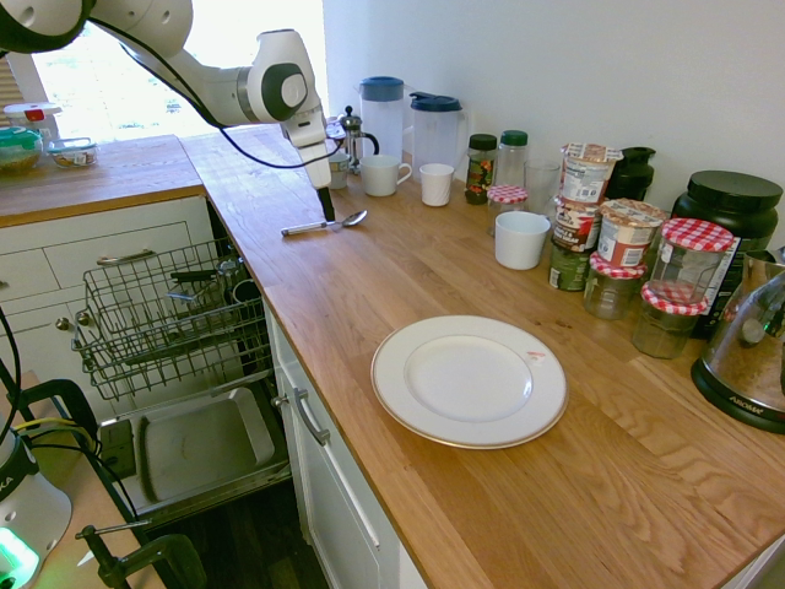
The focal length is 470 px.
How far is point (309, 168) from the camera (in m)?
0.84
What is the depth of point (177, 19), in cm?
55.5
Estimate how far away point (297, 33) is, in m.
0.79
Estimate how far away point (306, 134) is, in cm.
82.3
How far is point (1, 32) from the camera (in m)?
0.39
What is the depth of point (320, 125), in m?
0.83
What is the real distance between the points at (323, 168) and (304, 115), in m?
0.10
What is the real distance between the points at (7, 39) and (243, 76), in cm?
37.6
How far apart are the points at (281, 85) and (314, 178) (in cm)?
16.9
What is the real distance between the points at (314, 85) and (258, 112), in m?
0.14
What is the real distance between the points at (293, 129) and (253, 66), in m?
0.12
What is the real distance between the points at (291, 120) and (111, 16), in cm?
35.6
